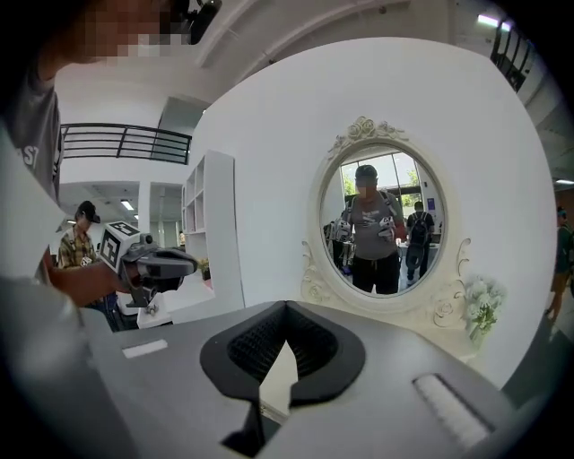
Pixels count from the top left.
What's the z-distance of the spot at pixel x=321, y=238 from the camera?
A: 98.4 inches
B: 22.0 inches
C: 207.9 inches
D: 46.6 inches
B: 22.0 inches
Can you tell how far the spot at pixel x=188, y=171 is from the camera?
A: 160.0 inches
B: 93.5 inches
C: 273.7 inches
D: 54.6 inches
B: 93.5 inches
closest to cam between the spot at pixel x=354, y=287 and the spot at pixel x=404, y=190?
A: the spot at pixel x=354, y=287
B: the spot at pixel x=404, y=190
B: the spot at pixel x=404, y=190
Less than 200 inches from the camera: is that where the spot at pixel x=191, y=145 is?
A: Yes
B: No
A: Yes
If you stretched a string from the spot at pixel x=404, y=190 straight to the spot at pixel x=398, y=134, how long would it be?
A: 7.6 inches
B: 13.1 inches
A: 7.6 inches
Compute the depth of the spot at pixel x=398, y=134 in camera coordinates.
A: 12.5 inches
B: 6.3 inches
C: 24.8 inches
A: 12.5 inches
